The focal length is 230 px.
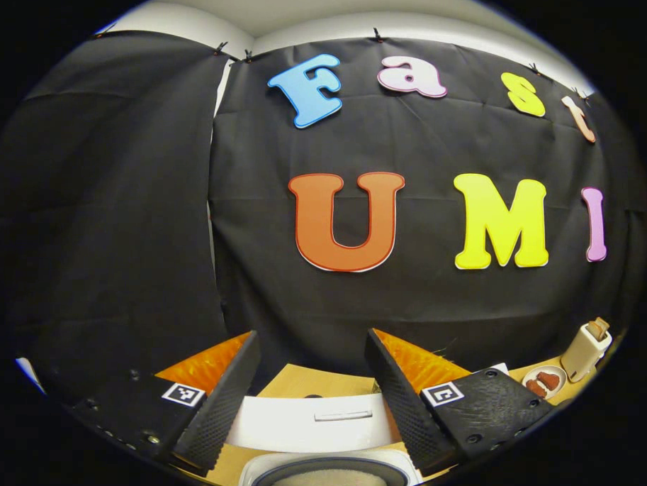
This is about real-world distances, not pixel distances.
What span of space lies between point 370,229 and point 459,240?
10.07 inches

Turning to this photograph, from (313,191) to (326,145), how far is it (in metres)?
0.166

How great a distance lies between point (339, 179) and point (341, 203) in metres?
0.079

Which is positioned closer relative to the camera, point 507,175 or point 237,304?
point 507,175

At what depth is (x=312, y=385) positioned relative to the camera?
0.502m

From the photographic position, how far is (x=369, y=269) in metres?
0.604

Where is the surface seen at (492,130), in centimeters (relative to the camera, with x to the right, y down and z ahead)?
(53.4, -40.3, 47.4)

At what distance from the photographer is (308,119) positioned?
0.609 meters

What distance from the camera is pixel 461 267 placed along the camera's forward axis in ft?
1.781

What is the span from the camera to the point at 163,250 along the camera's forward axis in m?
0.505

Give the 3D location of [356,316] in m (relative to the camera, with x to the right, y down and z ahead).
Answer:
(0.096, 0.240, 0.614)

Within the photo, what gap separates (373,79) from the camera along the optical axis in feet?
1.775

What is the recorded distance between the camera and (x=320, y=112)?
599 millimetres

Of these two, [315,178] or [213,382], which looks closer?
[213,382]

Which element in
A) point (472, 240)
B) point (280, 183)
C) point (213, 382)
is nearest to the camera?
point (213, 382)

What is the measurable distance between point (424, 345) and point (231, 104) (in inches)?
43.91

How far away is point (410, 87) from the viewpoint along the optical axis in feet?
1.701

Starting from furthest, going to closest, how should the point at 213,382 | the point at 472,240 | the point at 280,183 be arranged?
the point at 280,183
the point at 472,240
the point at 213,382

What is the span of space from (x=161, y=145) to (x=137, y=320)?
1.829ft

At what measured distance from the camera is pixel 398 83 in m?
0.523

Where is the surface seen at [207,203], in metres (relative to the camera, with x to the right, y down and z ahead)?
(-0.362, -0.139, 0.635)

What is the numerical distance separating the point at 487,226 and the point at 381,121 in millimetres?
463

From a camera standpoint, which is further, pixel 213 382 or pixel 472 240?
pixel 472 240
